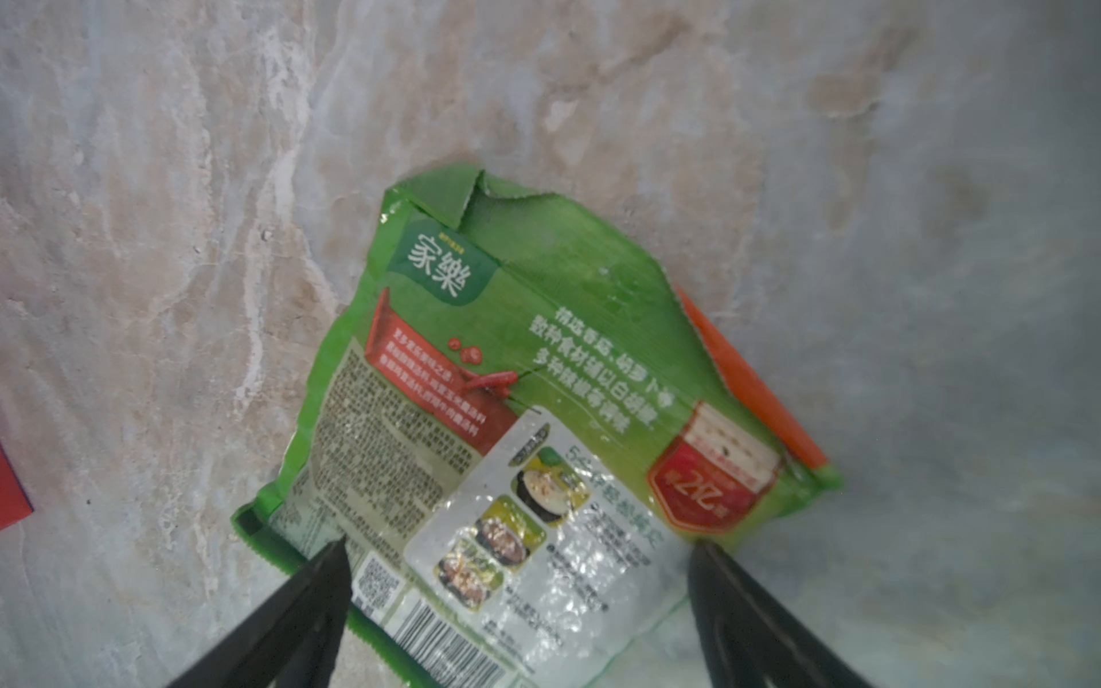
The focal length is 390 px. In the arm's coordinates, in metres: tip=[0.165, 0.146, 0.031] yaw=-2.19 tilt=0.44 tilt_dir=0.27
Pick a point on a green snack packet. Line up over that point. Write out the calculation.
Green snack packet: at (525, 442)
Spot straight below the gripper: (529, 537)
Offset right in the image ~ -0.002 m
Offset up in the image ~ 0.025 m
Image right, in the arm's axes = (cos(yaw), sin(yaw)) = (cos(-2.19), sin(-2.19)) = (-0.580, -0.814)
Image up, in the arm's axes = (-sin(yaw), cos(yaw)) = (0.814, -0.580)
Move = offset right * image right + offset up * image up = -0.002 * (-0.580, -0.814) + 0.025 * (0.814, -0.580) = (0.022, -0.013) m
Target = tip + move = (0.165, 0.146) + (0.022, -0.013) = (0.187, 0.133) m
Length of the move = sqrt(0.022**2 + (-0.013)**2) = 0.026 m
Lined up before the move (within 0.02 m)? 0.026 >= 0.02, so no
